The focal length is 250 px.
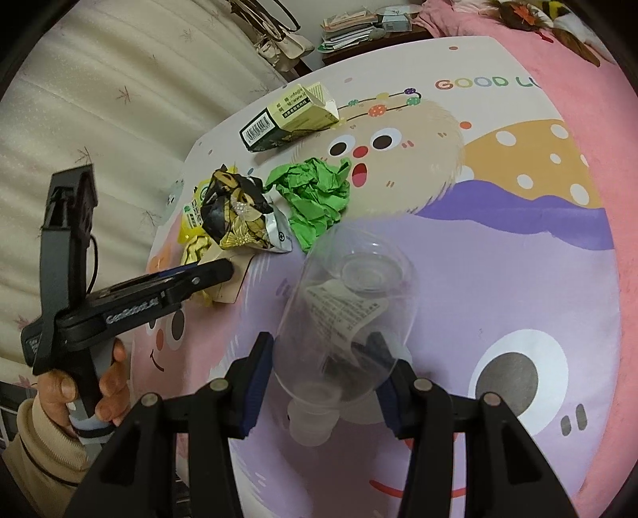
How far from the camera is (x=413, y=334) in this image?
135mm

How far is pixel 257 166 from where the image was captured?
10.89 inches

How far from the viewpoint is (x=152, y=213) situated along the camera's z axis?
0.430 meters

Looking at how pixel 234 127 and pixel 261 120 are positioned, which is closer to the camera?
pixel 261 120

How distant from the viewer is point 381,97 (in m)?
0.204

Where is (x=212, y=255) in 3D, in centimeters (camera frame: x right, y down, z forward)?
(-9.5, -1.7, 20.3)

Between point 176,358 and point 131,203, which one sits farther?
point 131,203

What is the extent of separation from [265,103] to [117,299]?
1.292 ft

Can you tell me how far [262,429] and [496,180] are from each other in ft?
0.854

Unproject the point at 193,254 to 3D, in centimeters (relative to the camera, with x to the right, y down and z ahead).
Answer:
(-12.8, -2.0, 22.5)

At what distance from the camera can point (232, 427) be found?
6.4cm

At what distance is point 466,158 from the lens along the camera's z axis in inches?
5.59

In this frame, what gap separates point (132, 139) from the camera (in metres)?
0.353

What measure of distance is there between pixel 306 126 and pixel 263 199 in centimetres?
11.1

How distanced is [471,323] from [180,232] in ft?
0.973

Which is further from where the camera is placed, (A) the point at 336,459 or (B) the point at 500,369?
(A) the point at 336,459

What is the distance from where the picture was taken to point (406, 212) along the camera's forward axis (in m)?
0.159
